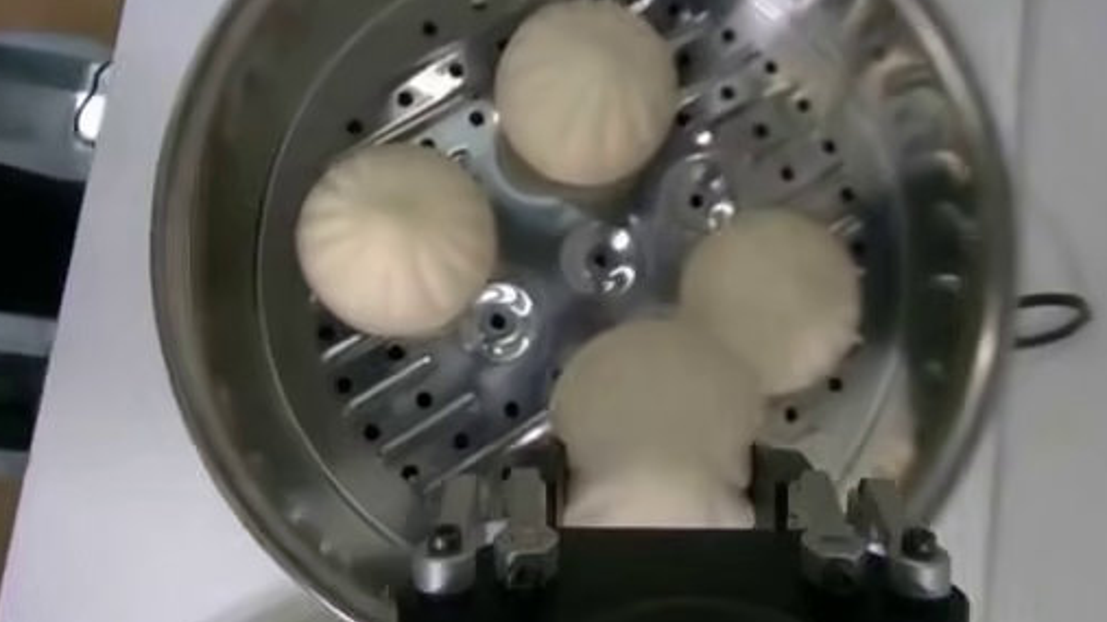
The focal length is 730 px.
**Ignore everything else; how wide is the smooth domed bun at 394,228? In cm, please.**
~7.0 cm

